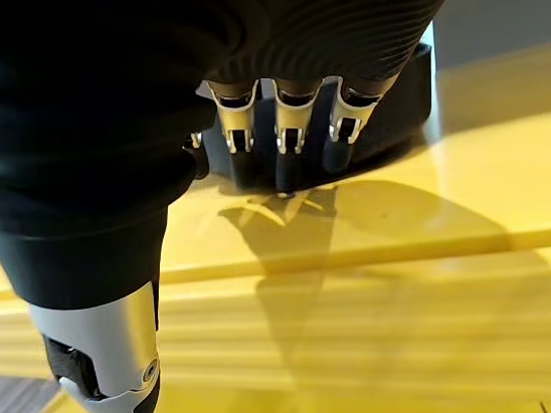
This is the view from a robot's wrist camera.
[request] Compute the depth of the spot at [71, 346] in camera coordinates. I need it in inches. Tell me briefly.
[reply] It's 2.4 inches away.
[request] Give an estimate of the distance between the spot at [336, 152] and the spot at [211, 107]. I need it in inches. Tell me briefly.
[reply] 4.2 inches
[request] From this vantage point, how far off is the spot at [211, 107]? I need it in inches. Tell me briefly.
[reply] Somewhere near 2.5 inches.
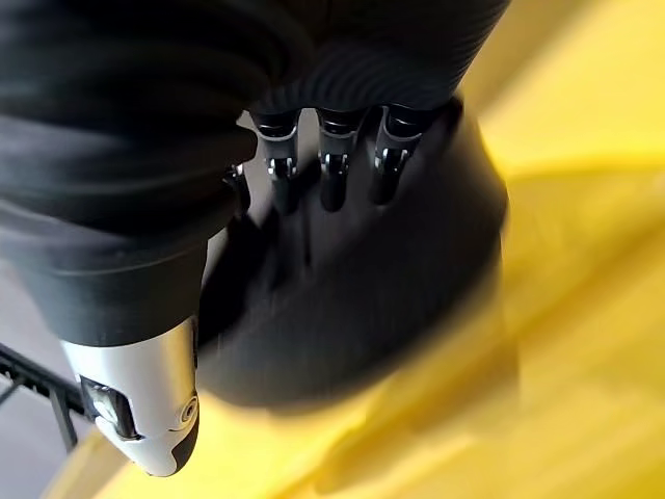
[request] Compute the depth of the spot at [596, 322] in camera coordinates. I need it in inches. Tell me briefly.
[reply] It's 4.9 inches away.
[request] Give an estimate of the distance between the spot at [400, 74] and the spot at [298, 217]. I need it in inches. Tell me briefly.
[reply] 4.4 inches
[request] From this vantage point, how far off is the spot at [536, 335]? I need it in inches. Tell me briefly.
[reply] Somewhere near 5.3 inches.
